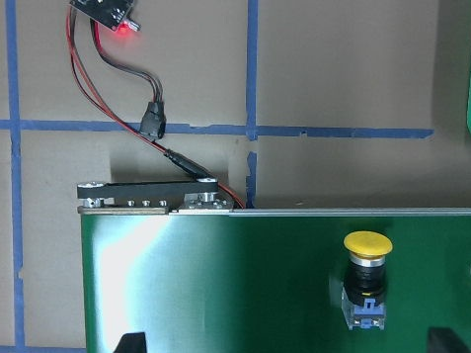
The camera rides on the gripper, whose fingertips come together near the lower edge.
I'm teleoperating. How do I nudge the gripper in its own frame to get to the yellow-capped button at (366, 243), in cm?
8.8 right, 2.7 down, 23.2 forward
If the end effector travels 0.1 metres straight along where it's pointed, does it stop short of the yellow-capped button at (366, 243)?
yes
